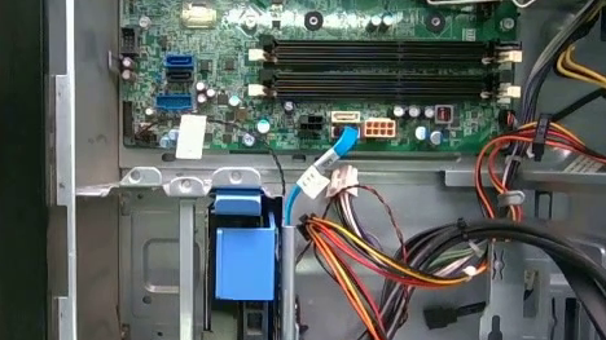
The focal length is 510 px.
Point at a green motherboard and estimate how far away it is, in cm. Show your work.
Position in the image: (257, 4)
Endpoints: (122, 14), (516, 14)
Apparent size = 516 - 122 = 394 px
Actual size ≈ 24.3 cm
Depth = focal length × actual size / apparent size = 510 × 24.3 / 394 = 31.5 cm
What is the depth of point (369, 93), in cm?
31.2
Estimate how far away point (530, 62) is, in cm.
32.0
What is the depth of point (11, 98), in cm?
16.8
